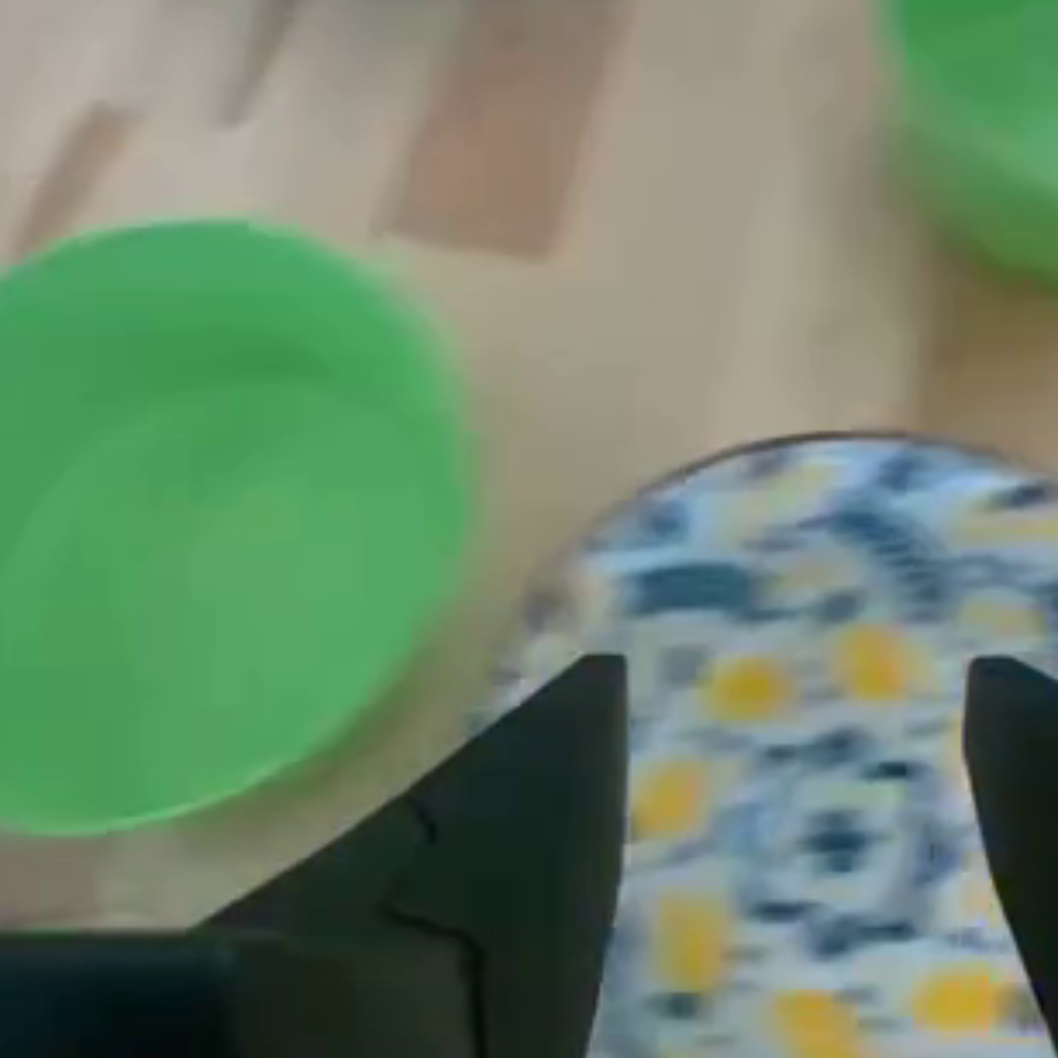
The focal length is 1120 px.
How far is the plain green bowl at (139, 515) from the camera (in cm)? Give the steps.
Physical size ≈ 11.2 cm
Opposite edges: (5, 273), (260, 782)
Apparent size = √((260 − 5)² + (782 − 273)²) = 569 px
Depth = focal length × physical size / apparent size = 1120 × 11.2 / 569 = 22.0 cm
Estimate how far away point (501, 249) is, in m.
0.27
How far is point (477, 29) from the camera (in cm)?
30.3
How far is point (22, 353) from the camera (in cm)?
22.6
